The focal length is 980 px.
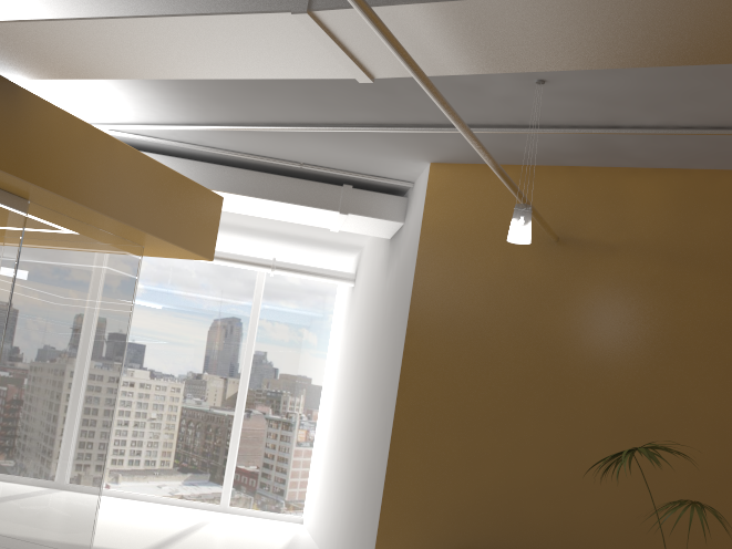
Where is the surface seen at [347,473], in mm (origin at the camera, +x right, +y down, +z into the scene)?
(-238, 2516, 12313)

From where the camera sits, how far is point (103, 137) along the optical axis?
860 centimetres

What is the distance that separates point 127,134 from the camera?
411 inches

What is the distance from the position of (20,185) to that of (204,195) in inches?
98.8

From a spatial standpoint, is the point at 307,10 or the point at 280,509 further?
the point at 280,509

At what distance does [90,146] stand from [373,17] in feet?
13.8

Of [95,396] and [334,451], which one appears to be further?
[334,451]

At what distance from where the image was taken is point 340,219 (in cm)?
1123

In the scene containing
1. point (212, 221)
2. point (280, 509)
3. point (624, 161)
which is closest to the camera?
point (624, 161)

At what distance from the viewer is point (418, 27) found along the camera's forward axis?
5.66m

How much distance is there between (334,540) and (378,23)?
8.69 metres

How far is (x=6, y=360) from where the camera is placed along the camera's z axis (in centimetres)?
832

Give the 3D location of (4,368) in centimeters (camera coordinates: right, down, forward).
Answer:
(-311, 80, 832)

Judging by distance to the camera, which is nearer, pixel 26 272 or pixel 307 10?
pixel 307 10

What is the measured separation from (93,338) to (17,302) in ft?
3.66

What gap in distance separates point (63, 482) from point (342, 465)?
4.60 metres

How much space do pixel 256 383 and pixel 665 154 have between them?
10.2m

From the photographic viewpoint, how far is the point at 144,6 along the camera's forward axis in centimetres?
607

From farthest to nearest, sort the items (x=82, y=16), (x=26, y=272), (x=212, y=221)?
(x=212, y=221) > (x=26, y=272) > (x=82, y=16)

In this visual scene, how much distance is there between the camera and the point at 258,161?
1083 centimetres

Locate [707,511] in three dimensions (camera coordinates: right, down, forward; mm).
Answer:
(2888, 2014, 8334)

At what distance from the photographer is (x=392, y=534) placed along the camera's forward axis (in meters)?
9.31

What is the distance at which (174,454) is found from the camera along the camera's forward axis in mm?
17024
